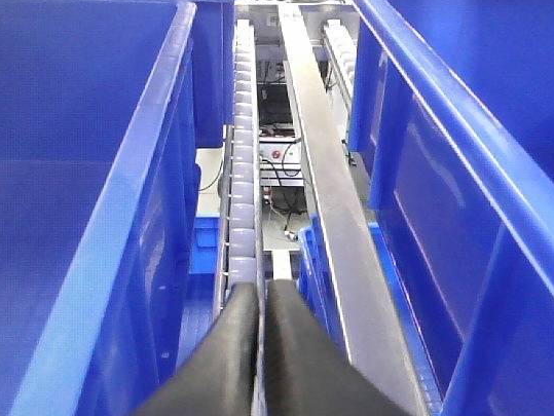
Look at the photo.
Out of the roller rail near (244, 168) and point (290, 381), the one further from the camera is the roller rail near (244, 168).
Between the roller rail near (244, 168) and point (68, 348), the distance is 0.404 m.
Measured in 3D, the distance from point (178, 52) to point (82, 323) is 0.216 m.
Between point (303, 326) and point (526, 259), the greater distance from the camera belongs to point (526, 259).
